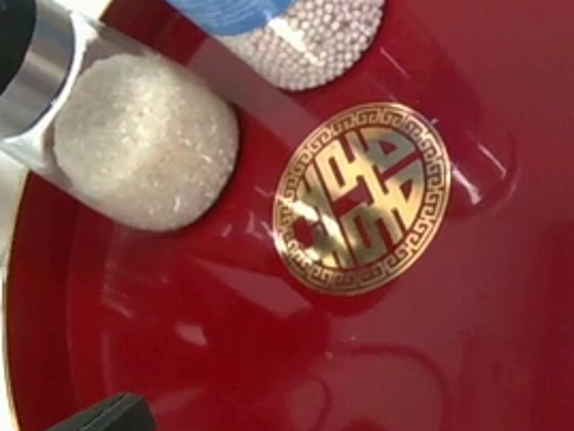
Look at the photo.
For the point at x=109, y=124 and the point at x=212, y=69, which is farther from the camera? the point at x=212, y=69
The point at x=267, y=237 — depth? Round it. approx. 31 cm
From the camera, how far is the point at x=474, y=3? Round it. approx. 29 cm
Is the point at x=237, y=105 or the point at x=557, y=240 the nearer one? the point at x=557, y=240
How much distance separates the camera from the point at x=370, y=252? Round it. approx. 28 cm
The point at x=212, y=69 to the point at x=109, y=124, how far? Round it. approx. 8 cm
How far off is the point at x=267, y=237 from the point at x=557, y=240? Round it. approx. 11 cm
